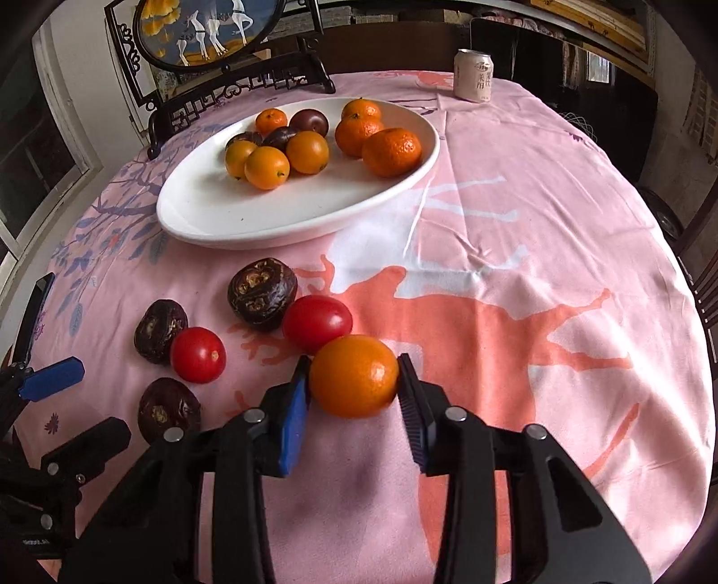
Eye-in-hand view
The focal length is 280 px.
Prompt: Along the viewing direction, how far away is the orange at x=355, y=375? Reply in plain English.
Response: Somewhere near 9.8 cm.

Prompt: Tell me how far into the scene the cloth at x=494, y=270 sits, measured from the camera. Reply in plain English.
Response: Looks like 14.8 cm.

Prompt: Can you tell how much farther the camera is from pixel x=363, y=101 than from pixel x=387, y=280? Reply in plain English.
Response: Close to 7.2 cm.

Prompt: Depth check: which is nearer the camera, pixel x=196, y=314 or pixel x=472, y=408? Reply in plain English.
Response: Pixel x=472, y=408 is in front.

Prompt: Depth of pixel x=326, y=209 from the viewer? Reply in plain English.
Response: Pixel x=326, y=209 sits about 19.1 cm away.

